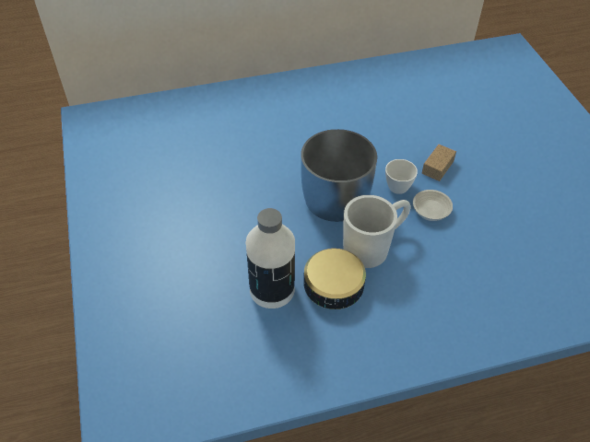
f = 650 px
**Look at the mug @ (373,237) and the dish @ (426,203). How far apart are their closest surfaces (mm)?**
33

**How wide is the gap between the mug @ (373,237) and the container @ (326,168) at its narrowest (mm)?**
17

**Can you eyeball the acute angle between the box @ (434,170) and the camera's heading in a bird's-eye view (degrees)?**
33

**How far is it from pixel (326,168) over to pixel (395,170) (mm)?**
111

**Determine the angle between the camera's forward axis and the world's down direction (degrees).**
40

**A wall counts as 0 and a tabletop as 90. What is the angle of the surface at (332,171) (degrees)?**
11

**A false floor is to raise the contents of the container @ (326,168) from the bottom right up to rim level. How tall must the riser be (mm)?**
93

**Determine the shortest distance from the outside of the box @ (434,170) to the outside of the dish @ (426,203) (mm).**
35

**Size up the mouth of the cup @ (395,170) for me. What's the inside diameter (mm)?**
47

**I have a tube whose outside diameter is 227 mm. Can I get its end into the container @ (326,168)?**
no

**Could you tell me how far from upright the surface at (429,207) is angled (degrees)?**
90

